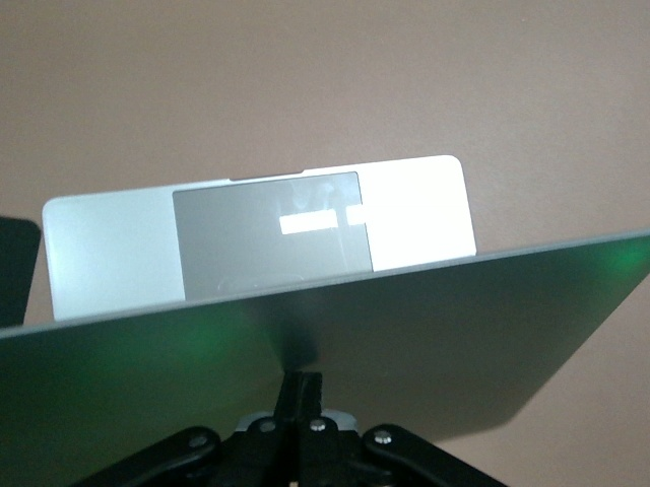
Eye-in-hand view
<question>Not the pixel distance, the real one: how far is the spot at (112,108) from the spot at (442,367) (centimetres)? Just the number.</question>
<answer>28.0</answer>
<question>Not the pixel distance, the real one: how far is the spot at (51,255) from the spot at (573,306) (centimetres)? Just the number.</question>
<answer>30.9</answer>
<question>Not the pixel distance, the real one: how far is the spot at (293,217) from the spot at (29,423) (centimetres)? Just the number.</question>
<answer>18.6</answer>
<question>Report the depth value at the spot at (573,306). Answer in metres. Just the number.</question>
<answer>0.182</answer>
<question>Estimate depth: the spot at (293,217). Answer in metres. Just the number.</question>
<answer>0.288</answer>
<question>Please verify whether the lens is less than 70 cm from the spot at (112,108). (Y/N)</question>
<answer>Y</answer>
